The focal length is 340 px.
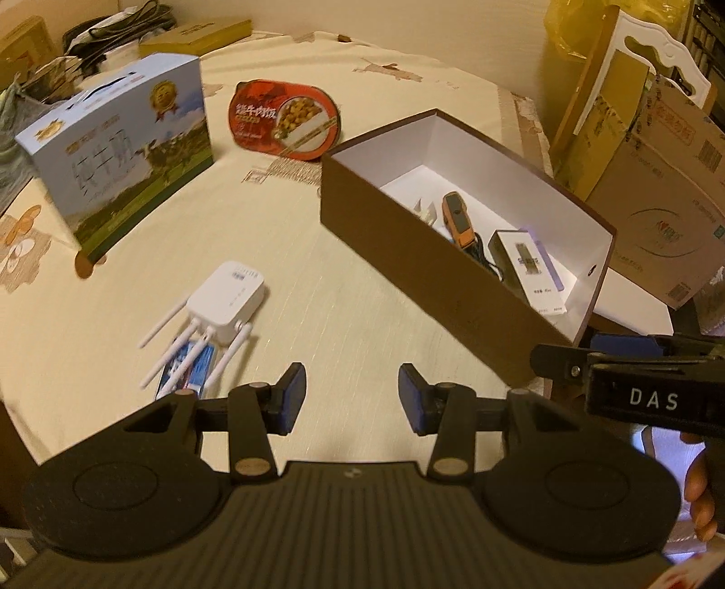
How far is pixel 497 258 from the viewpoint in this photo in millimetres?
451

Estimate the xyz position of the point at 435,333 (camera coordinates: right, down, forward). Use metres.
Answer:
(0.099, 0.054, 0.392)

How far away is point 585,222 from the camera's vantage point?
1.317 ft

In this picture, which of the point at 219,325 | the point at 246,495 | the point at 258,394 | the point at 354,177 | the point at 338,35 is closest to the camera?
the point at 246,495

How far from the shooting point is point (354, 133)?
0.625 meters

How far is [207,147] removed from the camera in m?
0.497

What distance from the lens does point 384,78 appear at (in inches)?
32.19

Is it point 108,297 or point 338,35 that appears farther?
point 338,35

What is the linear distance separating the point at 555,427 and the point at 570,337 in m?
0.273

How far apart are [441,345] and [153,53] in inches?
52.52

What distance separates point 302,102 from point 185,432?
1.778 feet

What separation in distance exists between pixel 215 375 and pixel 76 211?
0.300 meters

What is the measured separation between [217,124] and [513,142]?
26.51 inches

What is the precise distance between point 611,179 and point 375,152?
43.3cm

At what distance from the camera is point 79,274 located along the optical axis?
0.379 m

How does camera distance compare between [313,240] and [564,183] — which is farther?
[564,183]

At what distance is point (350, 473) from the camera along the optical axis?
0.059m

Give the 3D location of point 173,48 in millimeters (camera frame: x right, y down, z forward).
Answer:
(-619, -832, 829)

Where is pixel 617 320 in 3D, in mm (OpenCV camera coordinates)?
(523, 63, 514)

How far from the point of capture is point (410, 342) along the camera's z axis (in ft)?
1.256

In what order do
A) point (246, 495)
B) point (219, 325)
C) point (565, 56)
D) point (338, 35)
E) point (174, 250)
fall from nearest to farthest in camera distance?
point (246, 495)
point (219, 325)
point (174, 250)
point (565, 56)
point (338, 35)

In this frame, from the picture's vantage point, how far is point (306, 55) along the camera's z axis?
88.0 cm
